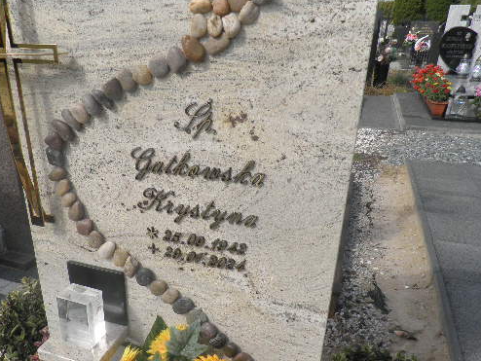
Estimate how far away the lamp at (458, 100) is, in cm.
414.4
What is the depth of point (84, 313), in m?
0.956
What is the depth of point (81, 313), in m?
0.956
